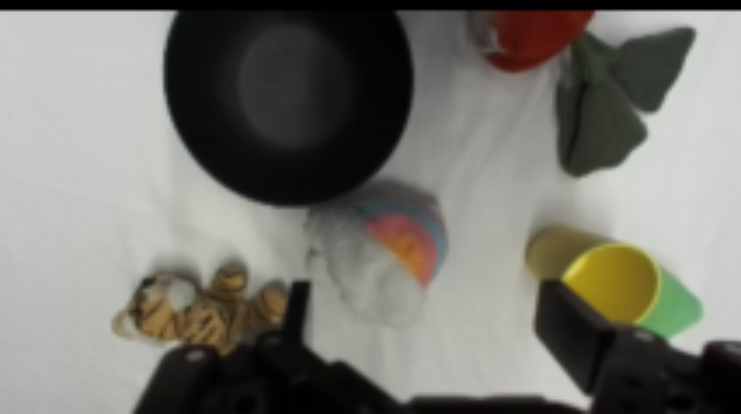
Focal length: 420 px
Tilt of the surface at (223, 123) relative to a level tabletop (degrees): 58 deg
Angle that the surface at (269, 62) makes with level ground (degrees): 1 deg
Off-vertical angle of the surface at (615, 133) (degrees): 74 deg
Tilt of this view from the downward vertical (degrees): 14 deg
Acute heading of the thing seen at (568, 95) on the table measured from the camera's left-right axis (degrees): 80 deg
